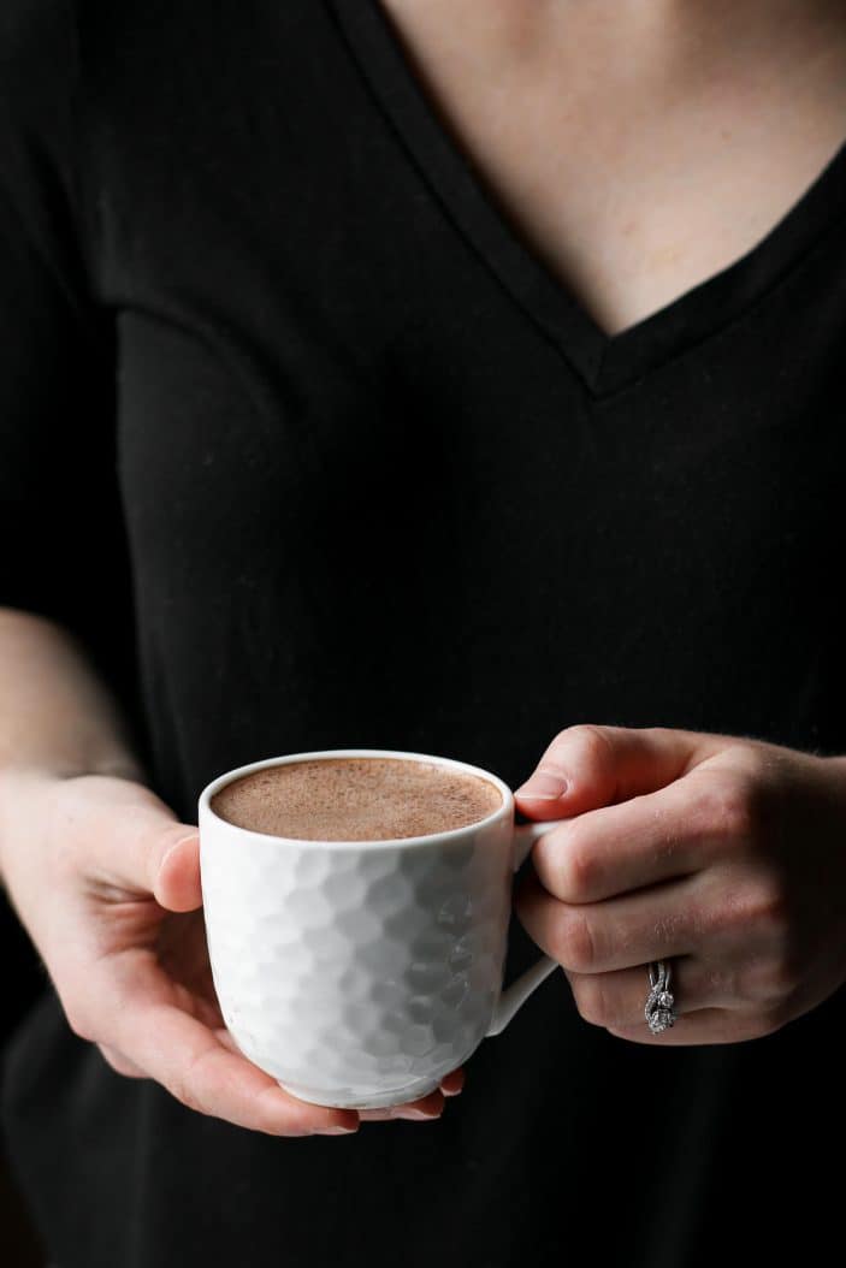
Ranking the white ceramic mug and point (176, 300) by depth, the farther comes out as point (176, 300).
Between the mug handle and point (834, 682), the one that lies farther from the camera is point (834, 682).
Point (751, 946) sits 54.3 cm from the camera.
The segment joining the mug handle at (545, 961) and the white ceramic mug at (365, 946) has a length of 7.2 cm.
